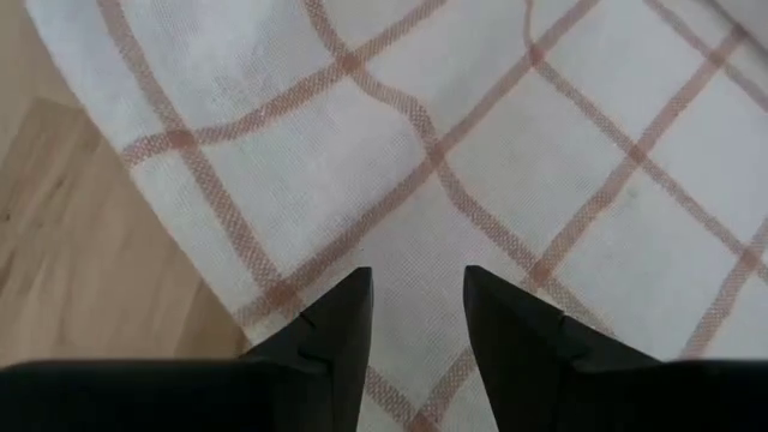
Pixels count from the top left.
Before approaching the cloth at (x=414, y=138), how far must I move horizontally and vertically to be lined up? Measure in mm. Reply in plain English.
You'd go 1 millimeter left and 36 millimeters up.
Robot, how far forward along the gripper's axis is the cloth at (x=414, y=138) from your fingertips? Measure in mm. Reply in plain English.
Approx. 41 millimeters.
